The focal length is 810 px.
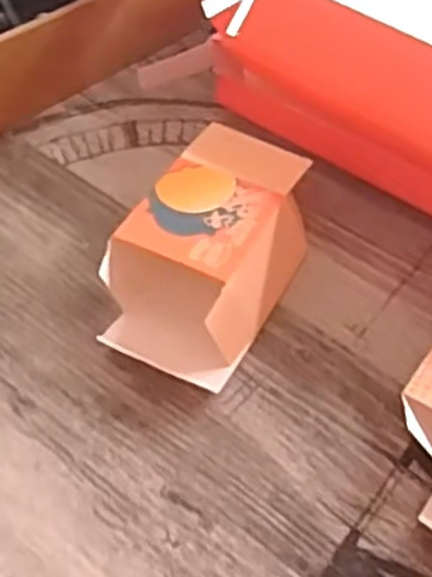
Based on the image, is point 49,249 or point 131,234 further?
point 49,249

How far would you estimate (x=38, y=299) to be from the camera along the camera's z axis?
0.57 metres

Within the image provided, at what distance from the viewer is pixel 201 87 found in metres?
0.69

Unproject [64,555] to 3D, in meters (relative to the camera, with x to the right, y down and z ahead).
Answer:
(-0.078, 0.138, 0.463)

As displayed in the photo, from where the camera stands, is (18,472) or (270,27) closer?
(18,472)

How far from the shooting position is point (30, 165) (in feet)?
2.12

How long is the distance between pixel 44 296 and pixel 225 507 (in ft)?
0.63

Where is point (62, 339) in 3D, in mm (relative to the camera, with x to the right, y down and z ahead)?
(-98, 31, 547)

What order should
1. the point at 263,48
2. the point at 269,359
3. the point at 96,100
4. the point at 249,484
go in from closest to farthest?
the point at 249,484
the point at 269,359
the point at 263,48
the point at 96,100

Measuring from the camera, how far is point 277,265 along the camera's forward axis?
1.817 feet

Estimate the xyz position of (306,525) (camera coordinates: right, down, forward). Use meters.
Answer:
(0.051, 0.128, 0.467)

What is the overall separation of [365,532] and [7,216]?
13.27 inches

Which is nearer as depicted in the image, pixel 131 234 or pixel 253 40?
pixel 131 234

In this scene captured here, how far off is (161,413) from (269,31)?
284 millimetres

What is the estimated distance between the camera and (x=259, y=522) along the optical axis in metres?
0.47

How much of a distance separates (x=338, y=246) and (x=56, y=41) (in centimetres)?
28.4

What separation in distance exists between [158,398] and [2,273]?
0.15 m

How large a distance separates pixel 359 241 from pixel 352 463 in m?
0.18

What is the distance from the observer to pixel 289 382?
52.2 cm

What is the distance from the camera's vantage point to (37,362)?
21.13 inches

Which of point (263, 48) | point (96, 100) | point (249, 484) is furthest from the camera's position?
point (96, 100)

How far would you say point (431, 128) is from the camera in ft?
1.79

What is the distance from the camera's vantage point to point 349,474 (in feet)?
1.59
